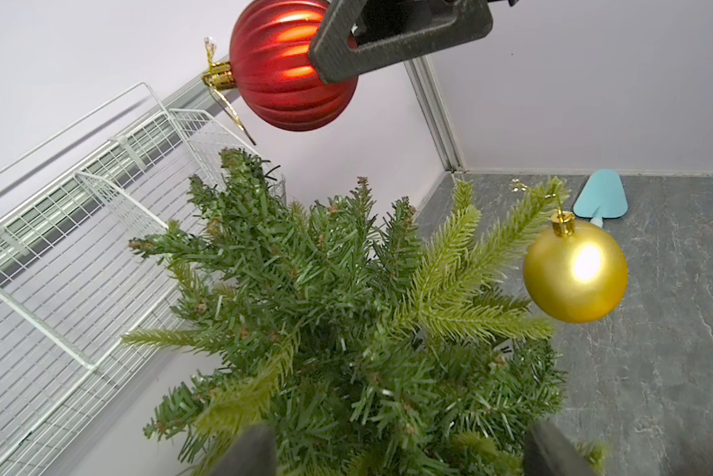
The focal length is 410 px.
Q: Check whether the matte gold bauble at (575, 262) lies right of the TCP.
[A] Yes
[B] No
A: A
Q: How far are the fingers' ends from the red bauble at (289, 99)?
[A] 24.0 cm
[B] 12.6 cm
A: B
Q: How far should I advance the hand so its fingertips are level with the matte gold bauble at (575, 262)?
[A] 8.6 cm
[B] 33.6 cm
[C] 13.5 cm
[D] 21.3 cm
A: C
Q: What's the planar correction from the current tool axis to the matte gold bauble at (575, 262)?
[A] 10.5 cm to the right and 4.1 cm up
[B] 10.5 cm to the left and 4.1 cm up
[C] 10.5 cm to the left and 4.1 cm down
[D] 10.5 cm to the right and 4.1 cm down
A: D
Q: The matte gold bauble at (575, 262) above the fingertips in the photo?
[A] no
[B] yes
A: B
